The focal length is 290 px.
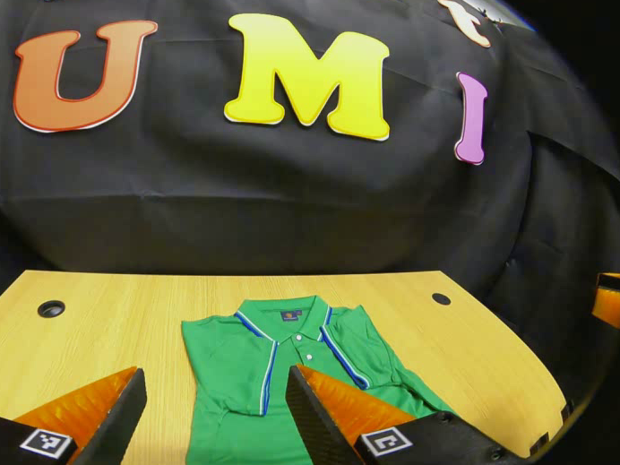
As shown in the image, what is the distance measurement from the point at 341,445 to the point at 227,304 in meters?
0.424

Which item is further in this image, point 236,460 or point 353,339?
point 353,339

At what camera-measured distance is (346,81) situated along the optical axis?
503 mm

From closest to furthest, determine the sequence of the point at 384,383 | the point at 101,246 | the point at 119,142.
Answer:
the point at 384,383 → the point at 119,142 → the point at 101,246

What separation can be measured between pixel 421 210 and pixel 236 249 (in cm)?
45.0

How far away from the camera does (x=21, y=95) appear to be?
0.274 metres

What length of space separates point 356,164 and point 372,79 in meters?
0.219

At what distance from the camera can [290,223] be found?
0.575 meters

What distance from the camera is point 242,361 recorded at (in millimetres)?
322

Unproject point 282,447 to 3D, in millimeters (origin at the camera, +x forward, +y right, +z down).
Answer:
(211, -6, 240)

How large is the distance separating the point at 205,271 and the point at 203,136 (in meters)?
0.304

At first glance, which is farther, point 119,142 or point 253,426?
point 119,142

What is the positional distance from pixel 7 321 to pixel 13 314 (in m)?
0.024

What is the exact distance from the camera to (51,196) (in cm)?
37.0

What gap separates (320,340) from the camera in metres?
0.405

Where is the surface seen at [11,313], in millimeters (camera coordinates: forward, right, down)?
(256, -477, 144)

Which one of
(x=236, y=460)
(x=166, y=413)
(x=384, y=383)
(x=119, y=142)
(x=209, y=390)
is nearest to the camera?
(x=236, y=460)

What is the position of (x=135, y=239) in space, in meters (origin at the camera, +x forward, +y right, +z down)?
(0.473, -0.329, 0.011)

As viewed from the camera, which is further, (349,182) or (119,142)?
(349,182)

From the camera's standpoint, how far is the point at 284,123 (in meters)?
0.498

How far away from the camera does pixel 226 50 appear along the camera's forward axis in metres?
0.416

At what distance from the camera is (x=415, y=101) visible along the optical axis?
572 mm

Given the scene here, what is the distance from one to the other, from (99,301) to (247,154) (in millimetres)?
398
